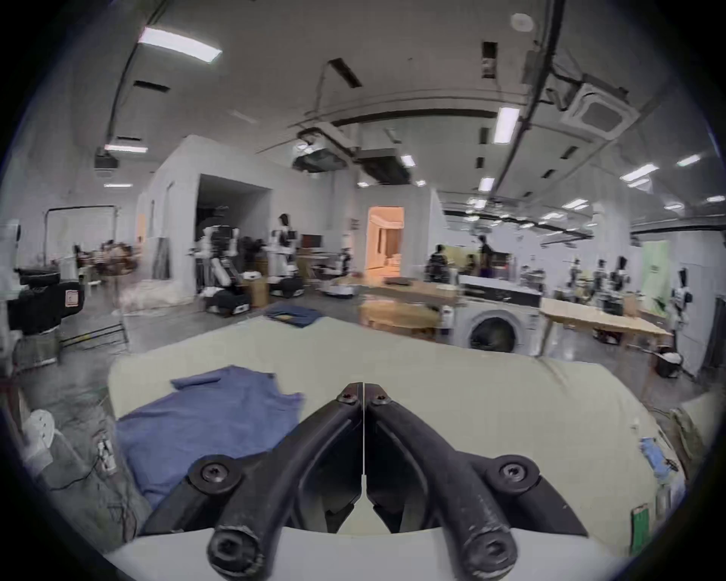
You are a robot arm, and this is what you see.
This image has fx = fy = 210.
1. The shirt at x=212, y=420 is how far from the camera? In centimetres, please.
37.7 cm.
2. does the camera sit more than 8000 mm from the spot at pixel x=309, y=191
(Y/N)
N.
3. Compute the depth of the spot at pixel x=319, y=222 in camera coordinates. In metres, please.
6.098 m.
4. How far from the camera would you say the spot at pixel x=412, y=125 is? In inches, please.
213.0 in.
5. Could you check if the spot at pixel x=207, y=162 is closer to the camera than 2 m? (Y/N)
N.
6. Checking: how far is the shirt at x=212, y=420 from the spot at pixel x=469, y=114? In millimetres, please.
4619 mm.
